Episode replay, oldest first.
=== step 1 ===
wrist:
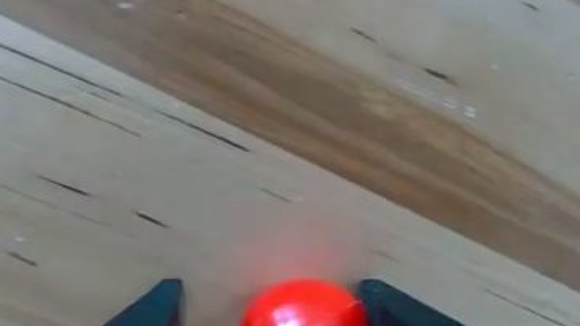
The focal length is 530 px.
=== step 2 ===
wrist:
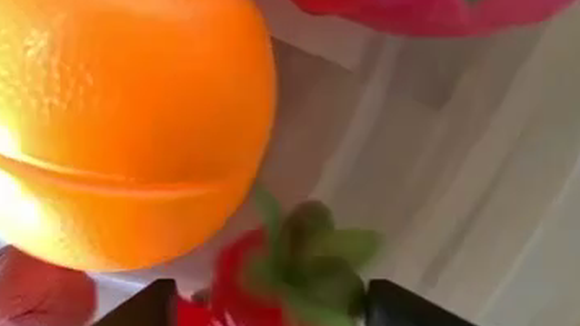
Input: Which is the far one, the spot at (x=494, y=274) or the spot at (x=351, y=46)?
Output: the spot at (x=494, y=274)
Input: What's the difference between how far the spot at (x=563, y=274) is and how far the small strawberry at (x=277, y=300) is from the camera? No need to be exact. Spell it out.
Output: twenty-nine millimetres
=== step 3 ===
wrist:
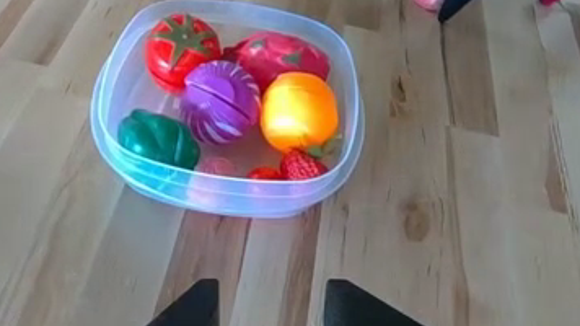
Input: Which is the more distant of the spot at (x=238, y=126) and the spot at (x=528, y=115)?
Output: the spot at (x=528, y=115)
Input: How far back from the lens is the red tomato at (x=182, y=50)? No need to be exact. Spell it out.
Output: three hundred fifty-five millimetres
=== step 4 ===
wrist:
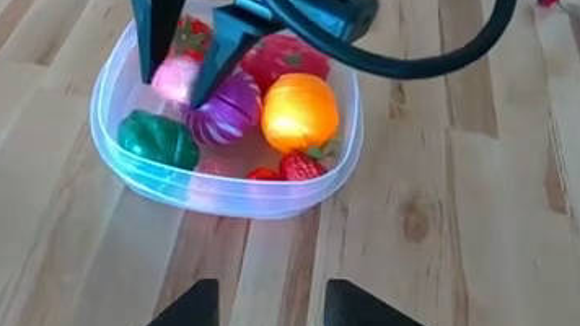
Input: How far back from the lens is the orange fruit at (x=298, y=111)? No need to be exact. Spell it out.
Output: three hundred thirty-three millimetres
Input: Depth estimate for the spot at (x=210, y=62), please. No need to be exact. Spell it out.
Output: three hundred twenty millimetres
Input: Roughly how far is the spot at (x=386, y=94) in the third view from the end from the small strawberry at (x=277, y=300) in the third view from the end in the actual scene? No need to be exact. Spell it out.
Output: forty-eight millimetres
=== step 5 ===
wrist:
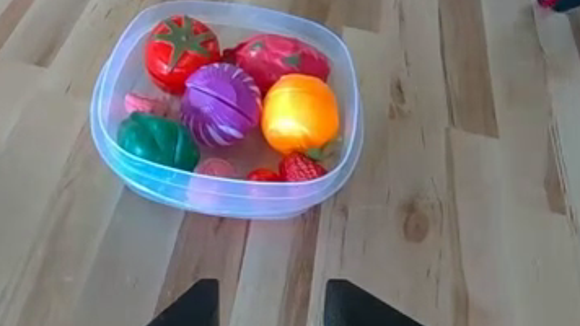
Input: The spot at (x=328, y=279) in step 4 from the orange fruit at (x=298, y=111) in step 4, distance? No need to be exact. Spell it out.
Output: one hundred four millimetres
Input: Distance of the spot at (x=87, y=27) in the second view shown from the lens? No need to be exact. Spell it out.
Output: sixty-nine millimetres
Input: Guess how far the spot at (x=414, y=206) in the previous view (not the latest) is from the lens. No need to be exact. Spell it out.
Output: three hundred sixty-four millimetres
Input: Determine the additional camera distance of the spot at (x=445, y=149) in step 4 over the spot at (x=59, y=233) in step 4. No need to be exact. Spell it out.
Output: one hundred four millimetres
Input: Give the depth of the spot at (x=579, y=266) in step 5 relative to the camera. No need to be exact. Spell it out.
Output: three hundred fifty-six millimetres
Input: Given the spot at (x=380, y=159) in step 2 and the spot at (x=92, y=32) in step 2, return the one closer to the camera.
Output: the spot at (x=92, y=32) in step 2
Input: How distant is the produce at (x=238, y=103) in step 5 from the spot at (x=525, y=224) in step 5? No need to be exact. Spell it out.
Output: two hundred ten millimetres
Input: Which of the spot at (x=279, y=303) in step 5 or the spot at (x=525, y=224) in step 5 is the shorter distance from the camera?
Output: the spot at (x=279, y=303) in step 5
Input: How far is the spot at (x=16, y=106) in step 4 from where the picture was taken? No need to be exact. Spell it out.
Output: three hundred fifty-five millimetres
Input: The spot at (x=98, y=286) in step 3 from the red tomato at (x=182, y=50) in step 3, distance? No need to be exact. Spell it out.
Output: one hundred sixty-five millimetres
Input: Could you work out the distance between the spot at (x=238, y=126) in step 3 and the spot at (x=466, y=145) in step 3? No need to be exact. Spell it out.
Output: one hundred eighty millimetres
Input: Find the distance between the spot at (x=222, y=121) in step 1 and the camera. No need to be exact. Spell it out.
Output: eighty-eight millimetres
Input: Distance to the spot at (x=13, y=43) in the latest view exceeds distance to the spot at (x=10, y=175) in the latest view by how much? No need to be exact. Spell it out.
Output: seventy-six millimetres
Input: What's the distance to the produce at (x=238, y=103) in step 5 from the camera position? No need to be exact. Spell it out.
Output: three hundred thirty-four millimetres
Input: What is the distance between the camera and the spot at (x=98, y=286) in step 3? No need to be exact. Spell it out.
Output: two hundred eighty-four millimetres
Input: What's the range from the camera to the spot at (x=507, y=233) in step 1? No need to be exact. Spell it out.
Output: one hundred millimetres
